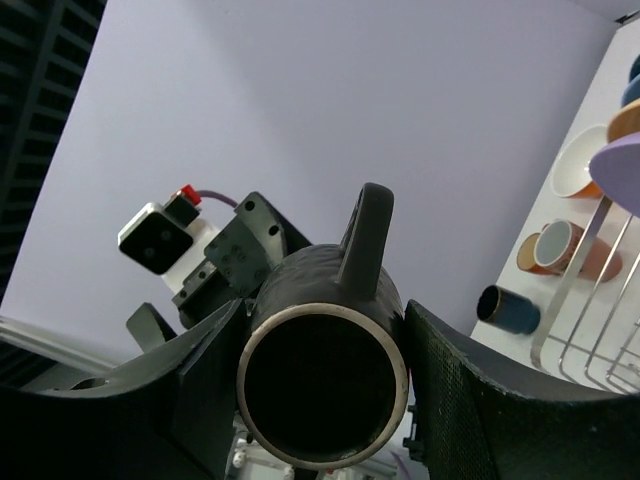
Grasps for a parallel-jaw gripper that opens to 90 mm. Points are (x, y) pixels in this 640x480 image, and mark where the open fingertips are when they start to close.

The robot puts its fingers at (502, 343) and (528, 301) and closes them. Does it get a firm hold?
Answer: No

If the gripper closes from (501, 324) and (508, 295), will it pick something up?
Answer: No

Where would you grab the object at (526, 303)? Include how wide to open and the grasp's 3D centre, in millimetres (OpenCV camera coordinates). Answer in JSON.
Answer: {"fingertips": [[494, 333], [514, 286]], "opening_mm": 83, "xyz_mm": [284, 103, 628]}

